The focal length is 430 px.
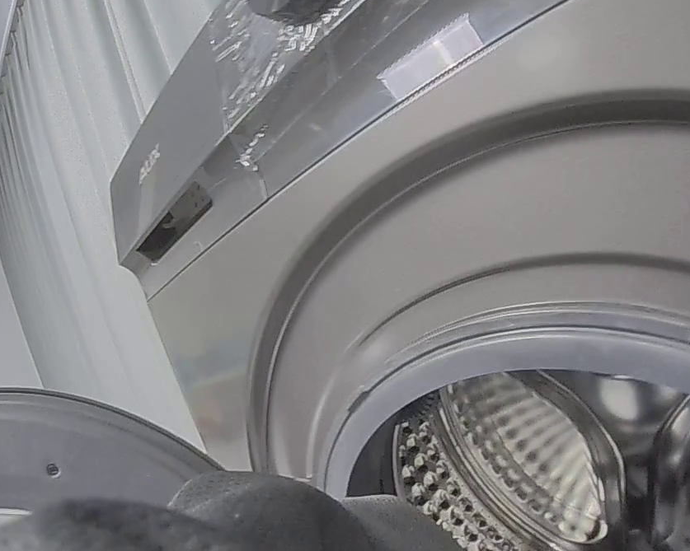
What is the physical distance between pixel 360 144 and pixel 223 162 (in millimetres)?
90

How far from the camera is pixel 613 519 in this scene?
1.332ft

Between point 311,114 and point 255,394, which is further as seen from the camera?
point 255,394

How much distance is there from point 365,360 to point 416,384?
1.42 inches

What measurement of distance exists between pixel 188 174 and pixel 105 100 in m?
1.404

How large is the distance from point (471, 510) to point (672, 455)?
25.0 cm

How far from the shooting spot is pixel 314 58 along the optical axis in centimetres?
17.5

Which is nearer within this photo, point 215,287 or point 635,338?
point 635,338

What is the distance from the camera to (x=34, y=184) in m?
2.127

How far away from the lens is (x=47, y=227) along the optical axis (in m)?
2.061

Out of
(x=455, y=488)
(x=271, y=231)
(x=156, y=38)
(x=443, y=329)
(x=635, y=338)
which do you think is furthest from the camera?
(x=156, y=38)

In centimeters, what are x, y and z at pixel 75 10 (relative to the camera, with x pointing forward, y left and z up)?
(138.7, 100.8, 110.3)

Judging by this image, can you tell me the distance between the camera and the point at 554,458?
45.8 centimetres

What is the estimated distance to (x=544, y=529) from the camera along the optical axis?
45.9cm

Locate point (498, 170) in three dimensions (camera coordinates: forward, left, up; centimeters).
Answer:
(15.7, -5.7, 3.9)

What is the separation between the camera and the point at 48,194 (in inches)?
77.33

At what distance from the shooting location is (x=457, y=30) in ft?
0.463

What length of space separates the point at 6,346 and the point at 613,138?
13.935 feet

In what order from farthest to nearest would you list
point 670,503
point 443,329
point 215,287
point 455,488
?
point 455,488
point 670,503
point 215,287
point 443,329

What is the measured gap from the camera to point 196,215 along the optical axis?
0.888ft

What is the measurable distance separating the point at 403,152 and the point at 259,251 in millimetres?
104

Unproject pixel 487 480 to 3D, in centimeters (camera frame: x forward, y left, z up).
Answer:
(50.9, -19.3, -25.9)

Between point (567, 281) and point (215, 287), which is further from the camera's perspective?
point (215, 287)
